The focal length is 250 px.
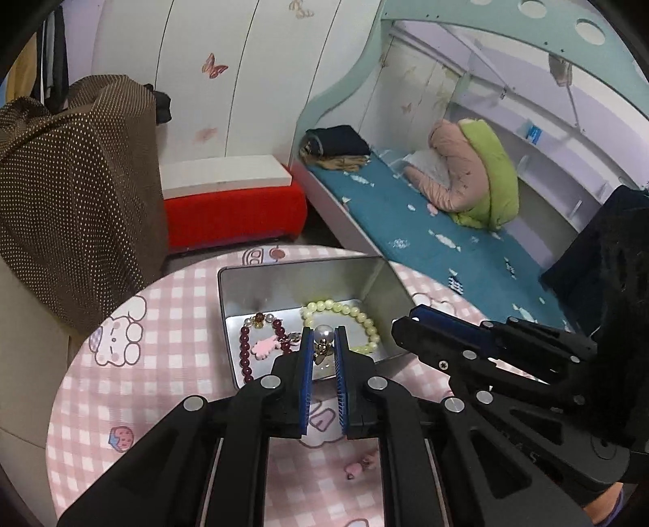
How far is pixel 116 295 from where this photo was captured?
505mm

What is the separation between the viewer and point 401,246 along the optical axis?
0.89 metres

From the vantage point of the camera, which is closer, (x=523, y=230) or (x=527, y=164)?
(x=527, y=164)

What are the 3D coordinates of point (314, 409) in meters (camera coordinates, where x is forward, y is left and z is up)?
(0.181, 0.009, -0.111)

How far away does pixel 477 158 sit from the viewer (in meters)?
1.07

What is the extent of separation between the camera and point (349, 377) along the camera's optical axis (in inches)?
3.34

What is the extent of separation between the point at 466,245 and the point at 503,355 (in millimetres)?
1128

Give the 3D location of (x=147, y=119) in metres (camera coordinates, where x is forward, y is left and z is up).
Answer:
(0.535, 0.565, 0.483)

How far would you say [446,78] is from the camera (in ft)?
4.18

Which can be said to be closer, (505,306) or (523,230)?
(505,306)

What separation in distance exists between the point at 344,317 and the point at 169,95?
4.134ft

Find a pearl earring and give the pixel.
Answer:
(323, 335)

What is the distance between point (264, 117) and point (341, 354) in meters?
1.37

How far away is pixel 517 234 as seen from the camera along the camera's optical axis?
133.8 centimetres

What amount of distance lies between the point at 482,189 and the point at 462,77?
43.58 inches

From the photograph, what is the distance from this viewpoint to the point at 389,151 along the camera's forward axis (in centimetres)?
151.2

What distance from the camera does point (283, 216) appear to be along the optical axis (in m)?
1.22

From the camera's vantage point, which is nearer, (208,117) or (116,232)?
(116,232)
